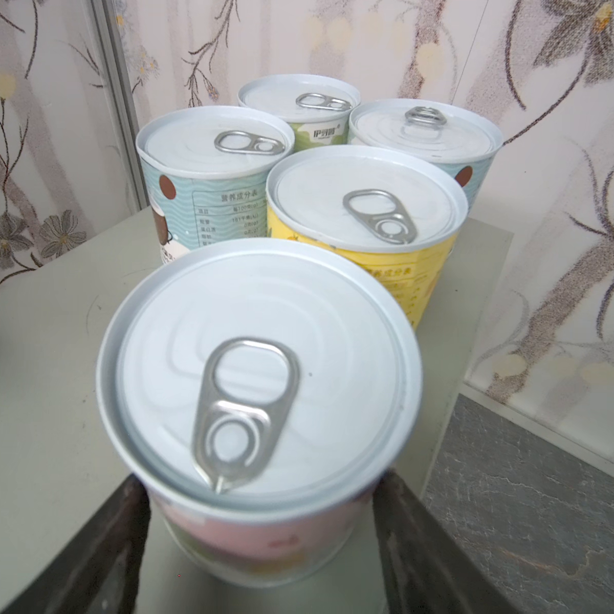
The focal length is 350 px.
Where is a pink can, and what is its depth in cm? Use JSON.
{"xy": [258, 363], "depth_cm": 8.5}
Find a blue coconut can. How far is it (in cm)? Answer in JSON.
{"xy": [211, 152], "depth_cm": 16.3}
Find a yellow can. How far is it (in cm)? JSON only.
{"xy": [371, 203], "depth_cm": 13.3}
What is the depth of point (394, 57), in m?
0.42
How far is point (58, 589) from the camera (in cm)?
5.8
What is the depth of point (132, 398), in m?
0.08
